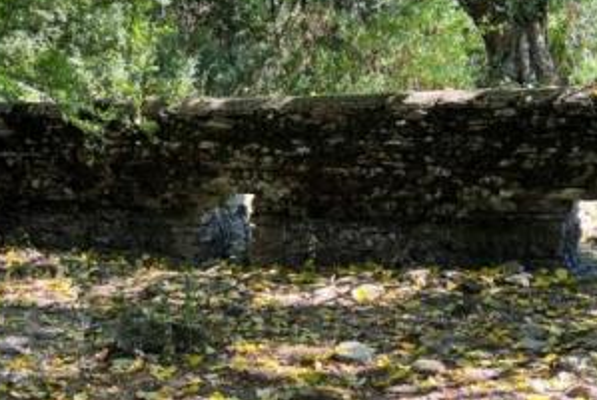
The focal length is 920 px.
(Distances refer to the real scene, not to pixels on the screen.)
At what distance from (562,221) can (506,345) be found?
2.34 meters

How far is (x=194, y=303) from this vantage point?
6437 mm

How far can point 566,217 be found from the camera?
23.2 ft

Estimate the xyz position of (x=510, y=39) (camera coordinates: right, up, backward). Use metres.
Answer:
(2.37, 1.79, -10.56)

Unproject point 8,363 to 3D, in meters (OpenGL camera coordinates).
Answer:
(-1.62, -0.91, -5.07)

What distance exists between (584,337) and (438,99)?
2.78 meters

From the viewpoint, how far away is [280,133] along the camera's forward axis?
7.82 m

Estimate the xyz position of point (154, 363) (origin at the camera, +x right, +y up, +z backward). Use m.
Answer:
(-0.78, -0.88, -4.94)

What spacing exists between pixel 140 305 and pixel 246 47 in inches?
275

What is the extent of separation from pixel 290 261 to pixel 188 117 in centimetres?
155

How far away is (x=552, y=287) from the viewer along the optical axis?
649cm

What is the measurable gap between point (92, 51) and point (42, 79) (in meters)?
0.58

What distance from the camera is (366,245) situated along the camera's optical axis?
25.2 feet

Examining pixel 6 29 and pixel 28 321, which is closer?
pixel 28 321

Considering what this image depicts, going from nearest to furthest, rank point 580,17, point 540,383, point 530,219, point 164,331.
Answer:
point 540,383, point 164,331, point 530,219, point 580,17

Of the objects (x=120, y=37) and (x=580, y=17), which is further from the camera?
(x=580, y=17)

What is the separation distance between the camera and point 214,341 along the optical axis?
5.30 metres

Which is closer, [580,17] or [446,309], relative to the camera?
[446,309]

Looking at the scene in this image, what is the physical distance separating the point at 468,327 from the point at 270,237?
9.50 feet

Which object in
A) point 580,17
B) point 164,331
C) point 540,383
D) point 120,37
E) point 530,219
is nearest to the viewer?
point 540,383

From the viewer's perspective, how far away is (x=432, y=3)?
1190 centimetres

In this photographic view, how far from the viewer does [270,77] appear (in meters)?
12.7

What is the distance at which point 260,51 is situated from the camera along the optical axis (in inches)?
499
